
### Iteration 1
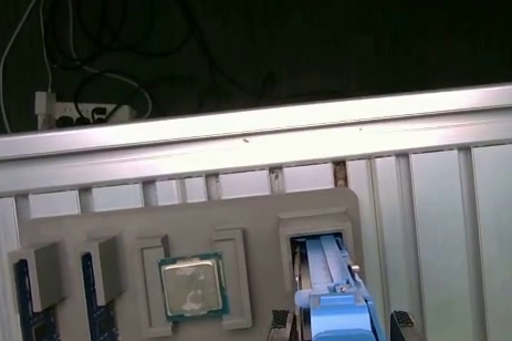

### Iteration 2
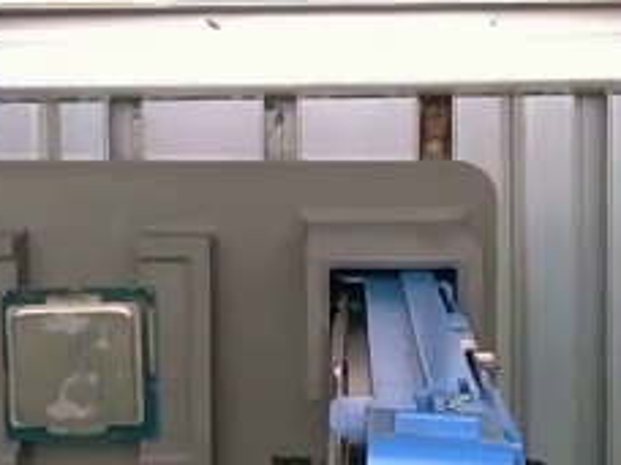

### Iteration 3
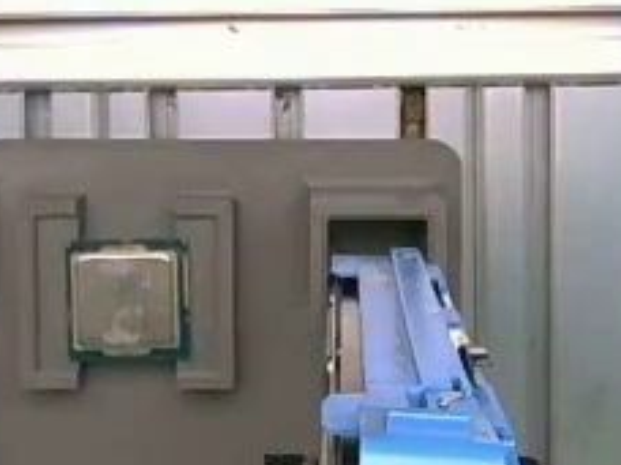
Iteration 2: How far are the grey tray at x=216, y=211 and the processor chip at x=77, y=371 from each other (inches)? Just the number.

2.0

